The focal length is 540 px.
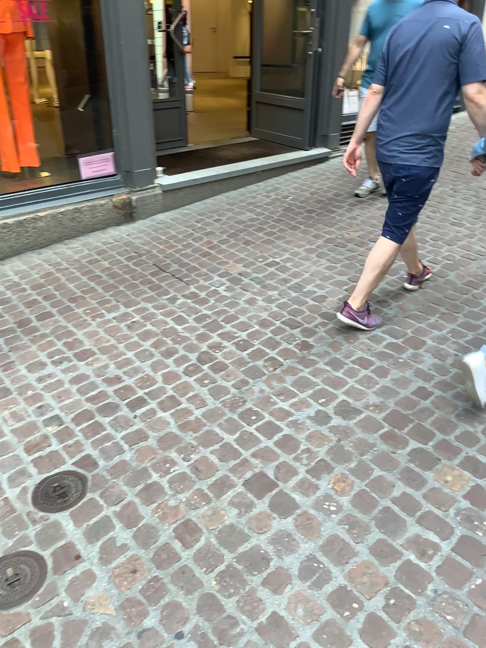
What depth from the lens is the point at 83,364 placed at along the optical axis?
2.67m

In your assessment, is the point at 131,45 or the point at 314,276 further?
the point at 131,45

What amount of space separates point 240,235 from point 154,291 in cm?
97

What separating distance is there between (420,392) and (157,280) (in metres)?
1.77

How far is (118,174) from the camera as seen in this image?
4.21 metres

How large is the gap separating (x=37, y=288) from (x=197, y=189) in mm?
1769

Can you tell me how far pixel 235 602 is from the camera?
1.59 m

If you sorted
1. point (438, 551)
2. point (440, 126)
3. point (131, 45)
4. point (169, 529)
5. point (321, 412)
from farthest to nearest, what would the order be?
point (131, 45) > point (440, 126) > point (321, 412) > point (169, 529) > point (438, 551)

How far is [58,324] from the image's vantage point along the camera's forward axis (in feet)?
9.88

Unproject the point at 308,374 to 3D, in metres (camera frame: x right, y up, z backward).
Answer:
(0.31, -0.27, -2.54)

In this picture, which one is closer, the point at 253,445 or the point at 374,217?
the point at 253,445

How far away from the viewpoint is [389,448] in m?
2.10

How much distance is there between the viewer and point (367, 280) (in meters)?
2.78

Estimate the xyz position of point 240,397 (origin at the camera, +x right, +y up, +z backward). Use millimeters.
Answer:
(-7, -362, -2422)

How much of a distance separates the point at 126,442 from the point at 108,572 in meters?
0.58

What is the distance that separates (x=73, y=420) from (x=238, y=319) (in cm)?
106

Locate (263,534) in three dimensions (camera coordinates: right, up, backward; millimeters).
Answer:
(70, -719, -1782)

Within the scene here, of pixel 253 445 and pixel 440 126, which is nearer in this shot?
pixel 253 445

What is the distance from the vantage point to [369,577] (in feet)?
5.37

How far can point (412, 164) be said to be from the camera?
2.50 metres

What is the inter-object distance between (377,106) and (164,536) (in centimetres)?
213

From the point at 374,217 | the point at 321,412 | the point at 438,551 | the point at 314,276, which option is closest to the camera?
the point at 438,551

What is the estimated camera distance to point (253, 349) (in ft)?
8.98
